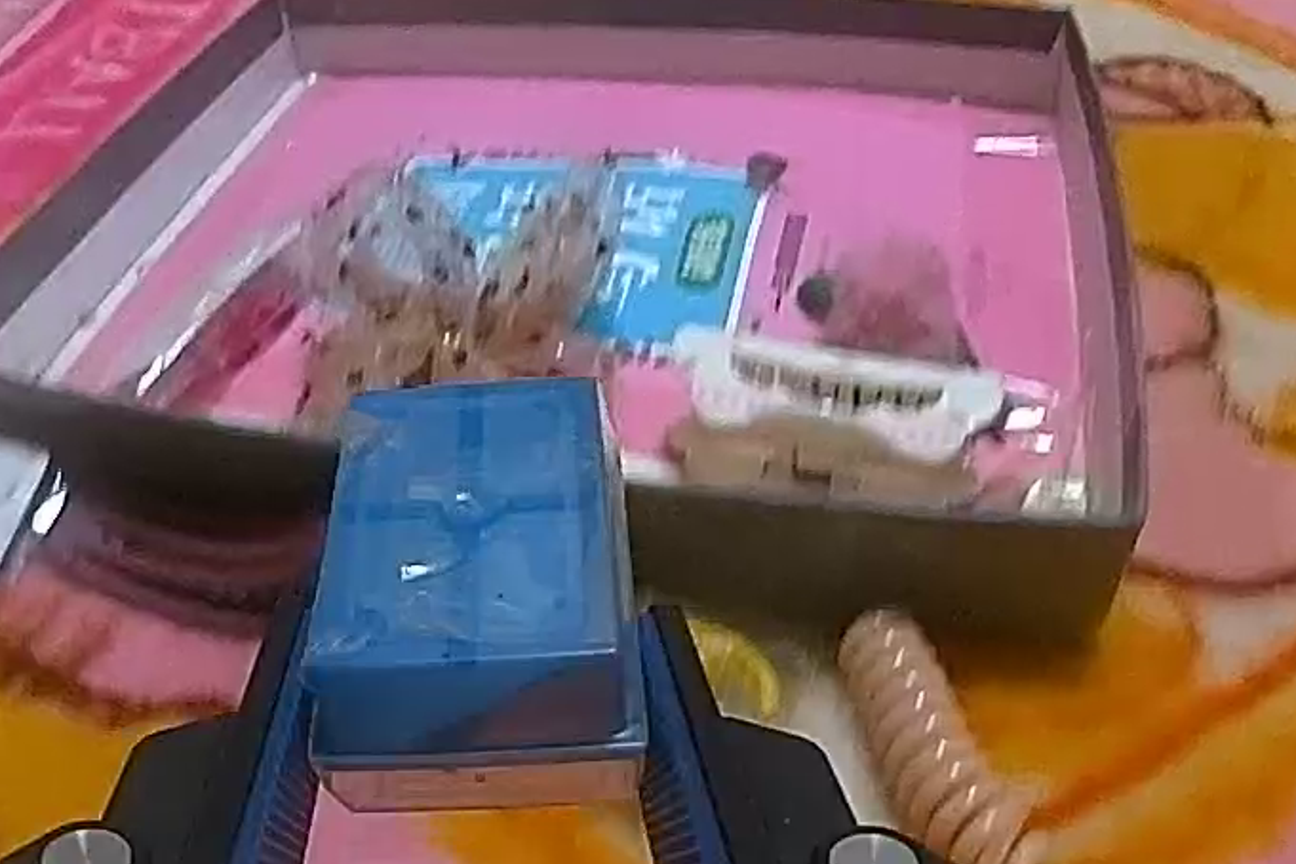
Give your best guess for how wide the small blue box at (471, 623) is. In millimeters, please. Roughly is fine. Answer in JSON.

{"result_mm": 30}

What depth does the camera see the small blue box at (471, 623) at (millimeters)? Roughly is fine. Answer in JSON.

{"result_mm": 103}

